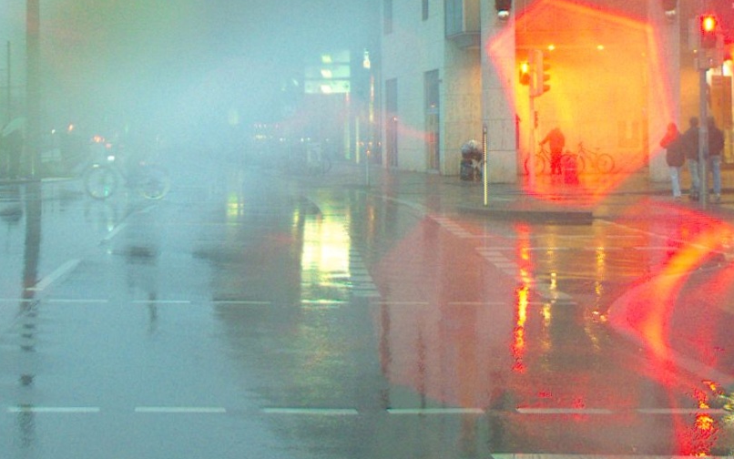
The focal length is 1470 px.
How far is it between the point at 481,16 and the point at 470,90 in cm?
565

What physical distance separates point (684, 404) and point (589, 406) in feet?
1.88

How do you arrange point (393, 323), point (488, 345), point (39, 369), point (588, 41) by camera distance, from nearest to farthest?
point (39, 369)
point (488, 345)
point (588, 41)
point (393, 323)

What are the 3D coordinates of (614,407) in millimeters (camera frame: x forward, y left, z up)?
(8408, -1359, -933)

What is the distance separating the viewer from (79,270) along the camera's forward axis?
1519 centimetres

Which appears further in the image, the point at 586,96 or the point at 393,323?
the point at 393,323

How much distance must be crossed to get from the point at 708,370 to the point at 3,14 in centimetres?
3150

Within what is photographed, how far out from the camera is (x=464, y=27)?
48.7 meters

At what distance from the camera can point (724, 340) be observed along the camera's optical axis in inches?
438

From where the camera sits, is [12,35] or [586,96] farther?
[586,96]

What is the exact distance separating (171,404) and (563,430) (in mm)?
2116

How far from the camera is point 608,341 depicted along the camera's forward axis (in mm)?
11149

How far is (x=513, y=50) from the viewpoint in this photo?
150ft

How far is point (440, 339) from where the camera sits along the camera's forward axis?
172 ft

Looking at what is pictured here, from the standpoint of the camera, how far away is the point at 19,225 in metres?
43.6

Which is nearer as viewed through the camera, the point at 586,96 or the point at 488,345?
the point at 488,345

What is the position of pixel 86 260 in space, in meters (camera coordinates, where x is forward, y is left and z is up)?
(16.26, 3.13, -0.35)

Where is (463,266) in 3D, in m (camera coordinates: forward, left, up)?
(51.69, -3.29, -1.20)

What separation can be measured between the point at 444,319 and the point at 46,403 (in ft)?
145

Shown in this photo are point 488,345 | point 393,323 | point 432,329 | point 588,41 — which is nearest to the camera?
point 488,345

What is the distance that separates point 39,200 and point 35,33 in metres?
5.00

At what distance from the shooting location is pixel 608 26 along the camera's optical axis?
4931cm

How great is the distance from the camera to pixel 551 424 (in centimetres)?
784
